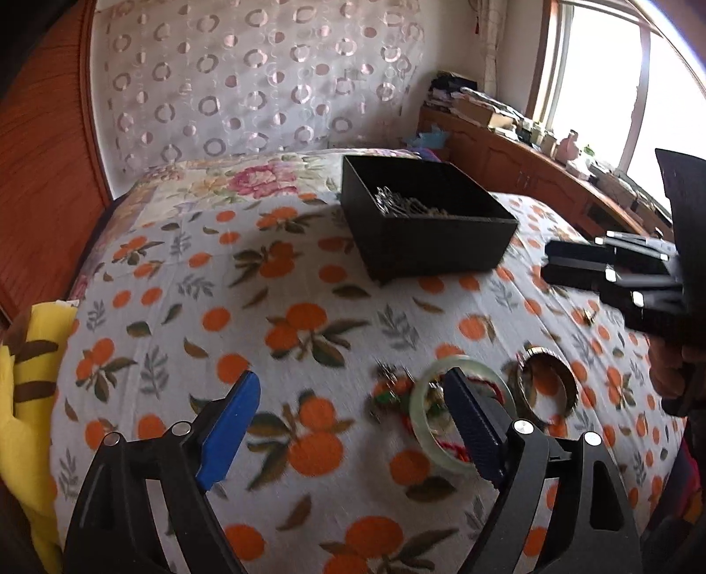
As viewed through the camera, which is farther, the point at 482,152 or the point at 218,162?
the point at 482,152

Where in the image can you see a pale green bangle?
(420, 395)

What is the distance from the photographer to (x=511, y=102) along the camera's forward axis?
1.34m

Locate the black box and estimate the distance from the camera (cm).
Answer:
[423,247], 18.9 cm

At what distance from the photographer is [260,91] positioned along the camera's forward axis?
134.1cm

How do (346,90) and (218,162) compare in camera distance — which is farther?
(346,90)

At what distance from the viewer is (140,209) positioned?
67.9 centimetres

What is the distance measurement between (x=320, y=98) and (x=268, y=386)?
79.64 inches

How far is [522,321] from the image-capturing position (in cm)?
19.3

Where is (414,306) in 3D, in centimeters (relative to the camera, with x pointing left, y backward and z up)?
(-4.5, -19.3, -0.4)

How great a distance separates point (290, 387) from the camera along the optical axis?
143mm

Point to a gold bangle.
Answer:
(546, 384)

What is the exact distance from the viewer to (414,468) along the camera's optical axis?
0.12 metres

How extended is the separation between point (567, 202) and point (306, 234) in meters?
1.38

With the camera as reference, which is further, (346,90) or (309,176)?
(346,90)

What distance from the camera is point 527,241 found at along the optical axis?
0.28 metres

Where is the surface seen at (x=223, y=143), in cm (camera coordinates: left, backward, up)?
(90.9, -151.6, 109.9)

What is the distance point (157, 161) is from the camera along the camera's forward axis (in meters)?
1.38

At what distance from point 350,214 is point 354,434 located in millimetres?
188

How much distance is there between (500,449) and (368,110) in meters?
2.16
